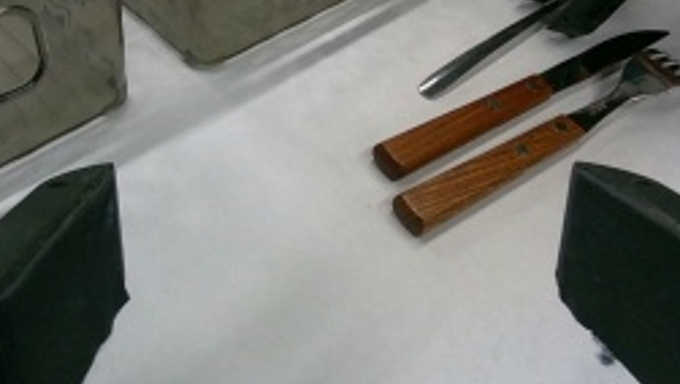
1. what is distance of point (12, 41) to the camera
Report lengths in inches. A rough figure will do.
9in or so.
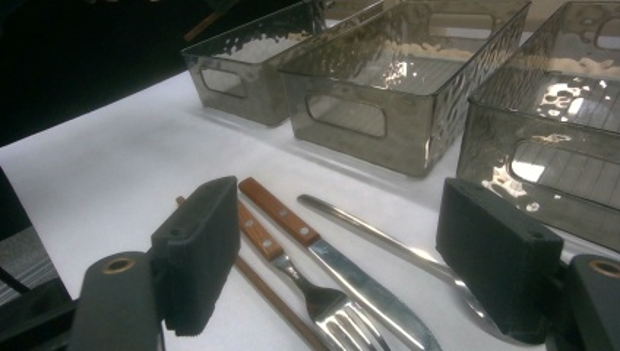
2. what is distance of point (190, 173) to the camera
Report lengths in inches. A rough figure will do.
13in or so.
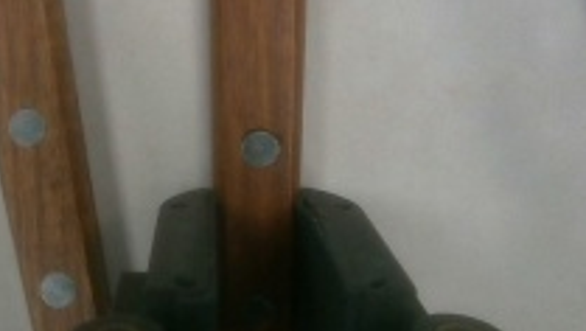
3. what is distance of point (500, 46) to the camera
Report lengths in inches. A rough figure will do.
4in or so.
